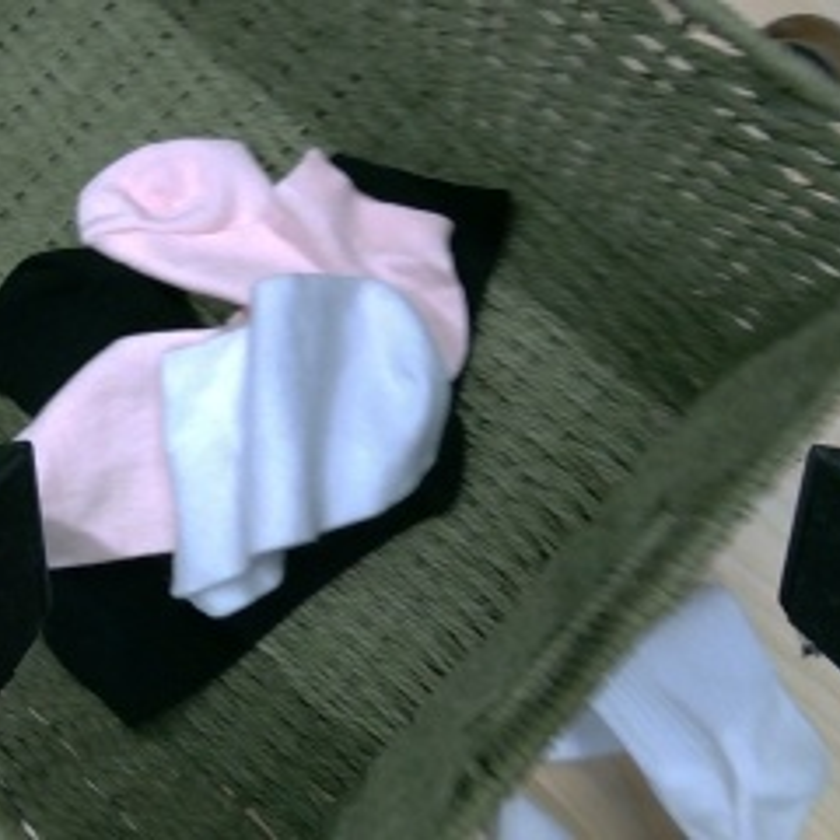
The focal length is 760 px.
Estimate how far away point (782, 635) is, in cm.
27.3
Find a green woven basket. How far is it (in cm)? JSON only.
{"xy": [747, 229], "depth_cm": 23.0}
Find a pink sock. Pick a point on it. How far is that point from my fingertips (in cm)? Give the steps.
Where the fingertips would meet: at (401, 477), depth ≈ 11.2 cm
Pink sock: at (187, 215), depth ≈ 29.5 cm
Forward = object depth - fingertip depth = 29.5 - 11.2 = 18.3 cm
Right of the fingertips ≈ -6.8 cm
Down from the fingertips ≈ -8.9 cm
Distance = sqrt(forward^2 + right^2 + down^2) = sqrt(18.3^2 + (-6.8)^2 + (-8.9)^2) = 21.5 cm
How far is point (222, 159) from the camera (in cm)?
29.8
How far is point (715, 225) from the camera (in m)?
0.240
